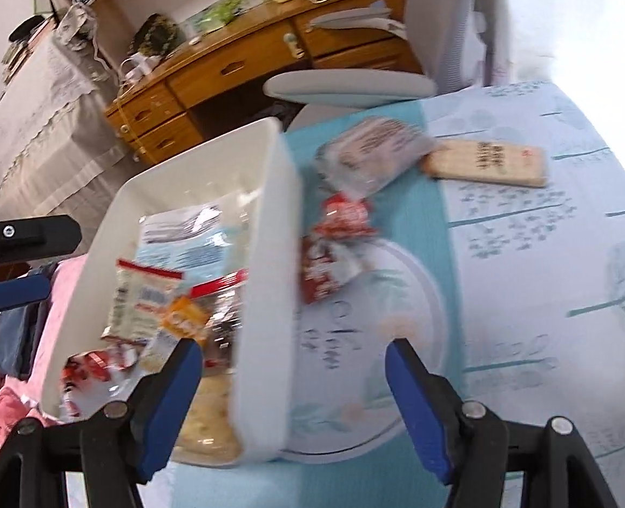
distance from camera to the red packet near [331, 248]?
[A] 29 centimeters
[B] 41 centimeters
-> [A] 29 centimeters
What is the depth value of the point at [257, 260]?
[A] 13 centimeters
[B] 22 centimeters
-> [B] 22 centimeters
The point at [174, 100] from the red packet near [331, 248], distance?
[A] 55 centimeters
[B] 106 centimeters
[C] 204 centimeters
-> [B] 106 centimeters
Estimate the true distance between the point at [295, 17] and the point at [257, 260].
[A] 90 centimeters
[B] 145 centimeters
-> [A] 90 centimeters
